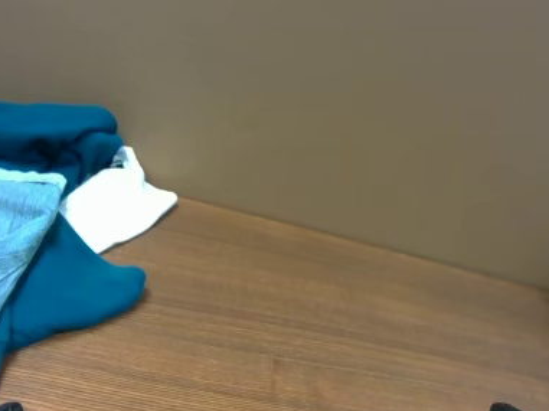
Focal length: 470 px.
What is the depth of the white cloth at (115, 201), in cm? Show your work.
Actual size: about 8.2 cm
Edges: (92, 176), (142, 231)
Apparent size = sqrt((142 - 92)^2 + (231 - 176)^2) = 74 px
Depth = focal length * actual size / apparent size = 470 * 8.2 / 74 = 52.1 cm
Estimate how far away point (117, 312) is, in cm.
37.6
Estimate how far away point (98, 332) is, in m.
0.358
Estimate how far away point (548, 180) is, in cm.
61.7
